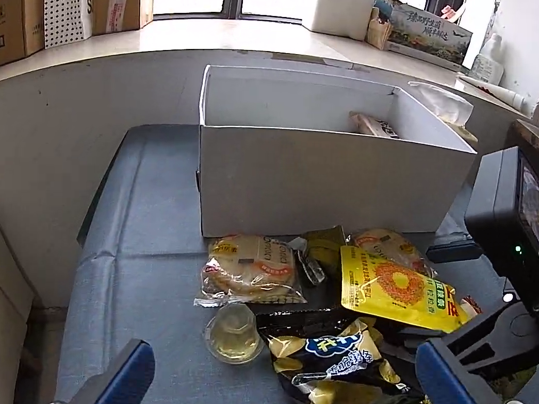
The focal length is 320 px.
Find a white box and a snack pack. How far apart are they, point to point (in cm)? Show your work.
White box: pixel (286, 163), depth ≈ 26.4 cm
Snack pack: pixel (246, 268), depth ≈ 25.7 cm
Difference in the image plane ≈ 9.4 cm
Depth difference = 26.4 - 25.7 = 0.7 cm
Straight-line distance = √(difference in the image plane² + depth difference²) = √(9.4² + 0.7²) = 9.4 cm
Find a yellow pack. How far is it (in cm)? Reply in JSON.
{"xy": [377, 287], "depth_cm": 24.2}
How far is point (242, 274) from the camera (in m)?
0.252
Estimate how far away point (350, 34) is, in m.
0.735
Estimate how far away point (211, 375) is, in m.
0.216
